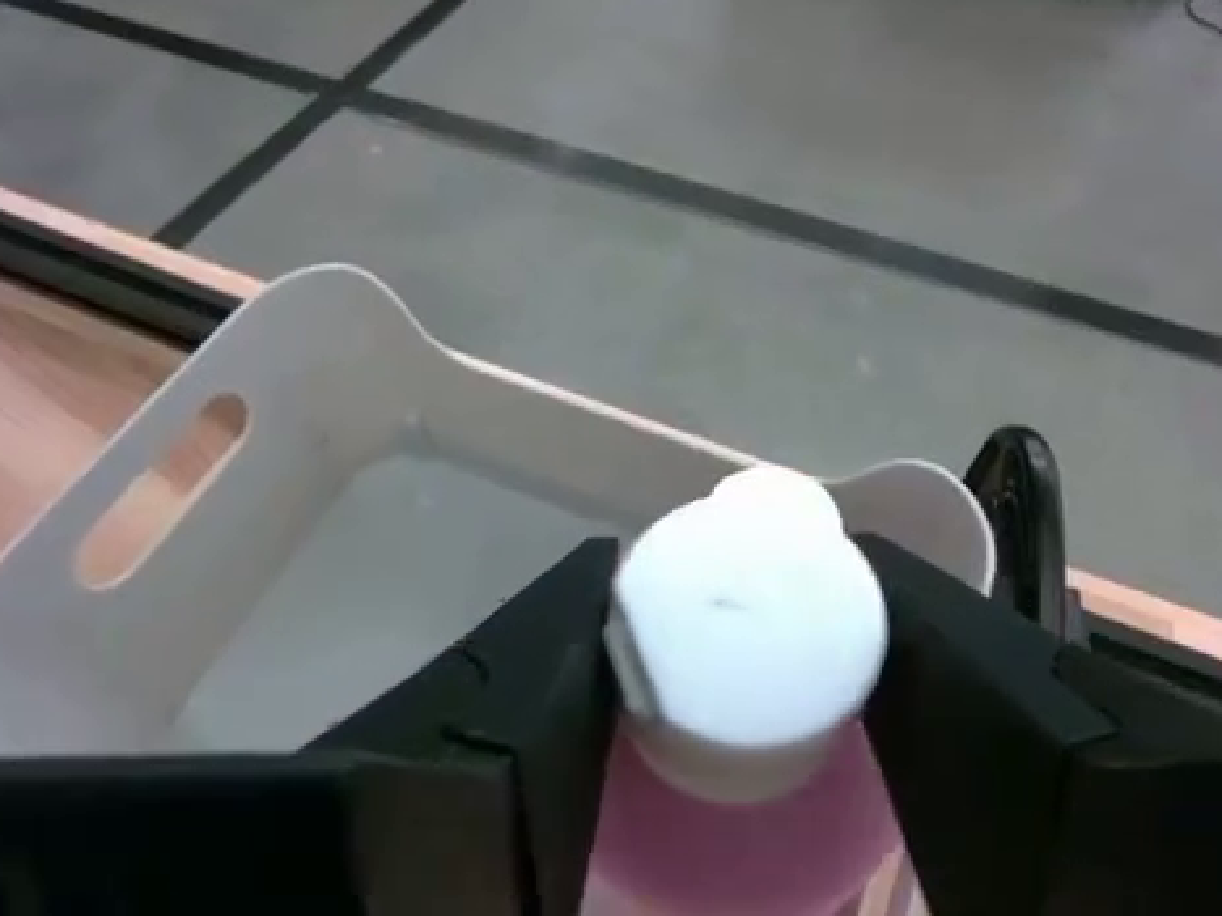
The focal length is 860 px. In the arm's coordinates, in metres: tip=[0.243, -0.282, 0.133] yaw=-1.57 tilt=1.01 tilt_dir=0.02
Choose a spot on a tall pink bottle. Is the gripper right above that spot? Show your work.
Tall pink bottle: at (736, 757)
Going straight down, the gripper lands at: (750, 582)
Gap right in the picture ≈ -0.004 m
Gap up in the picture ≈ -0.027 m
Picture right, in the arm's axes = (cos(yaw), sin(yaw)) = (cos(-1.57), sin(-1.57)) = (0.001, -1.000)
Picture up, in the arm's axes = (-sin(yaw), cos(yaw)) = (1.000, 0.001)
Move = gap right × picture right + gap up × picture up = -0.004 × (0.001, -1.000) + (-0.027) × (1.000, 0.001) = (-0.027, 0.004) m
New position = tip + move = (0.243, -0.282) + (-0.027, 0.004) = (0.216, -0.278) m
Length of the move = √((-0.027)² + 0.004²) = 0.027 m
Lined up (within 0.02 m)? 0.027 ≥ 0.02, so no
